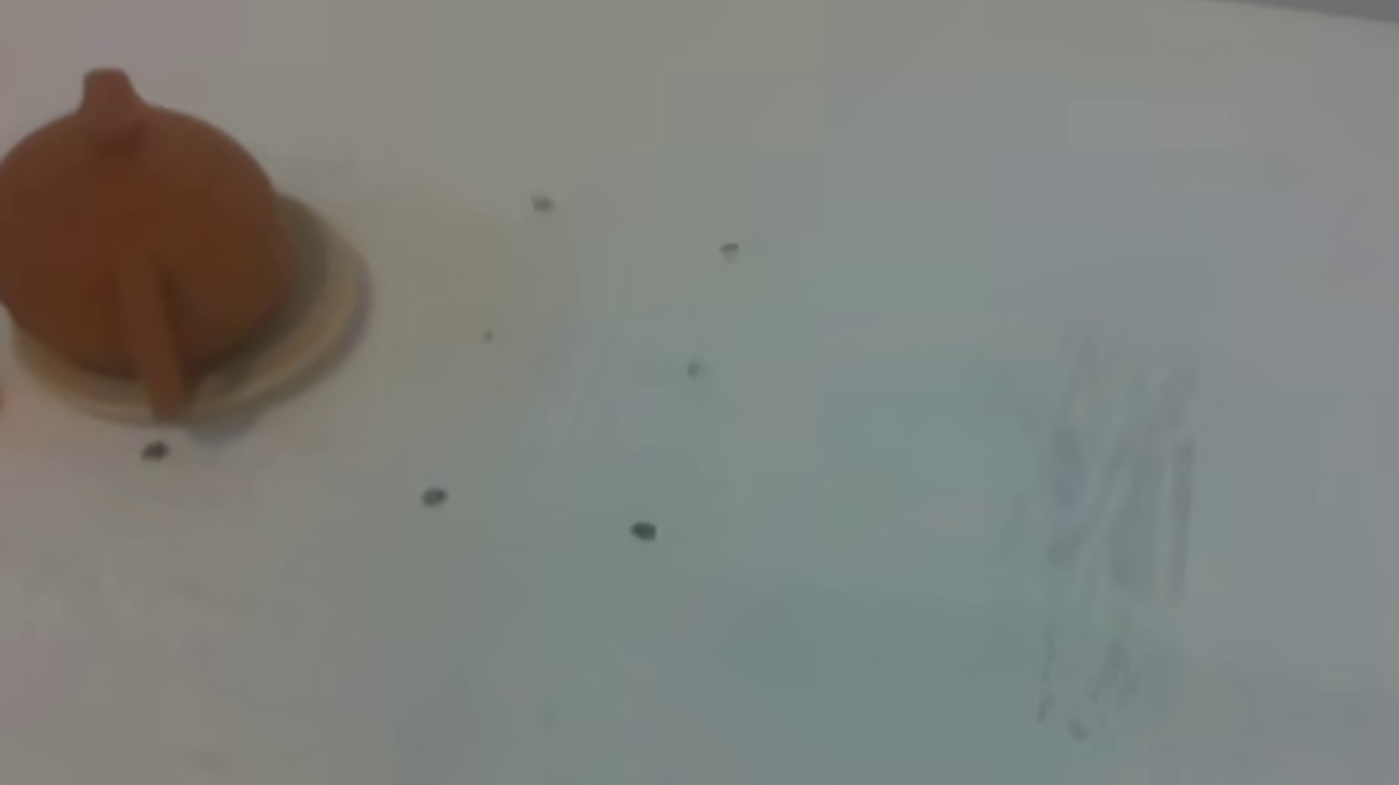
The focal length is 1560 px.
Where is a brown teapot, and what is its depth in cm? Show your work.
Position in the image: (145, 247)
Opposite edges: (42, 341), (230, 137)
Size in the image = √((230 − 42)² + (341 − 137)²) = 277 px
Physical size ≈ 8.3 cm
Depth = focal length × physical size / size in the image = 1560 × 8.3 / 277 = 46.7 cm
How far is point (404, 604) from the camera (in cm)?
44.1
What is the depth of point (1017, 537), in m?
0.467
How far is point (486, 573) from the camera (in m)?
0.449
